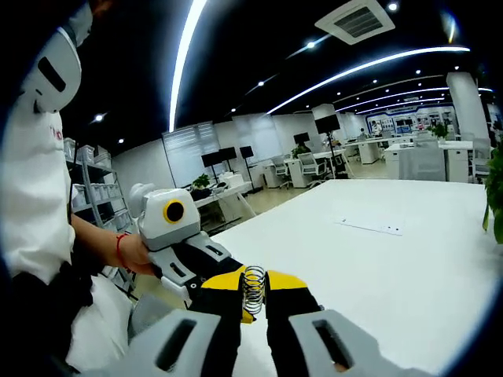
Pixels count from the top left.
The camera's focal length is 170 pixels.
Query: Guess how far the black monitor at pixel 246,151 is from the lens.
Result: 4964 mm
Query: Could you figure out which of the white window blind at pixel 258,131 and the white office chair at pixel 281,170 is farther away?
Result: The white window blind
